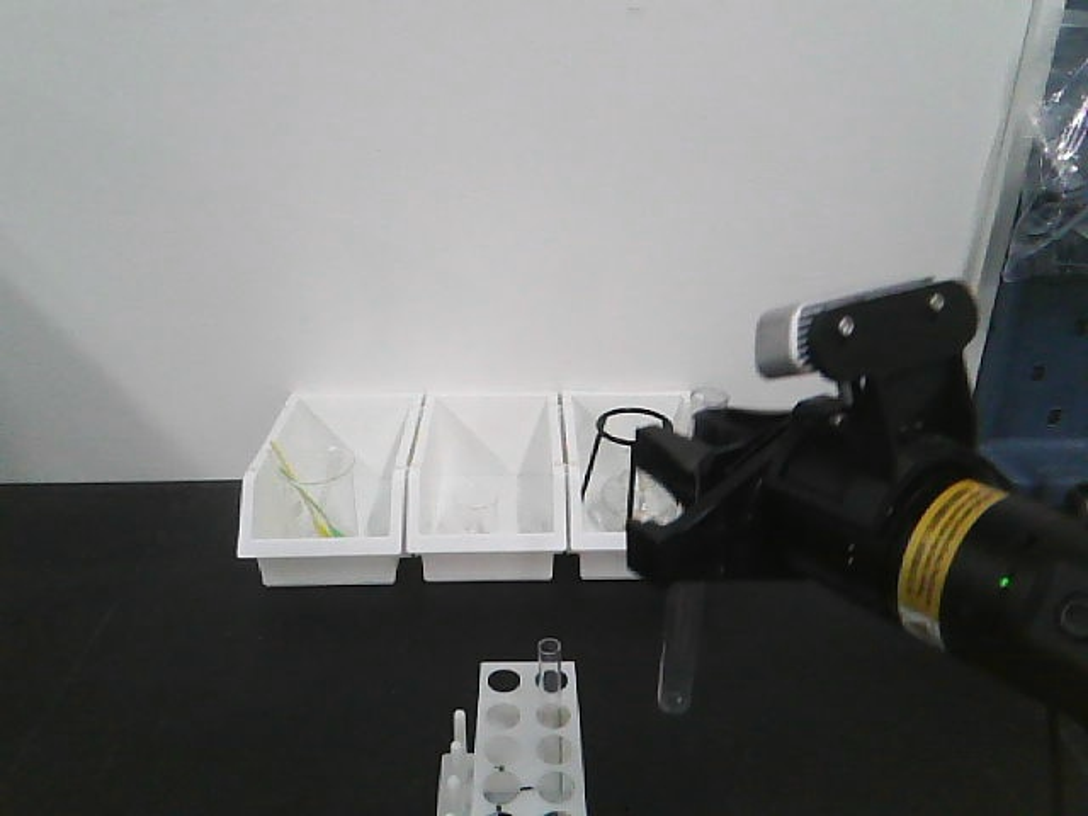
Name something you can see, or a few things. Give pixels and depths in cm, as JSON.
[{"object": "plastic bag of black pegs", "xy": [1048, 238], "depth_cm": 82.8}, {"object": "small clear glass beaker", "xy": [475, 519], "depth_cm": 92.3}, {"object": "yellow green stirring rod", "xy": [327, 527], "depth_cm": 90.0}]
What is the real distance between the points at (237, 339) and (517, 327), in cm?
32.0
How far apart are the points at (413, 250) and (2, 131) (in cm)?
42.3
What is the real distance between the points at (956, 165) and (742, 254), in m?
0.243
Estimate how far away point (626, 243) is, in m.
0.920
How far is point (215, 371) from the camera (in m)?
0.975
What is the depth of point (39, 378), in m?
0.961
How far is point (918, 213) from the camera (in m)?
0.919
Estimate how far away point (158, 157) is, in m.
0.872
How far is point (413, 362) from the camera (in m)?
0.969
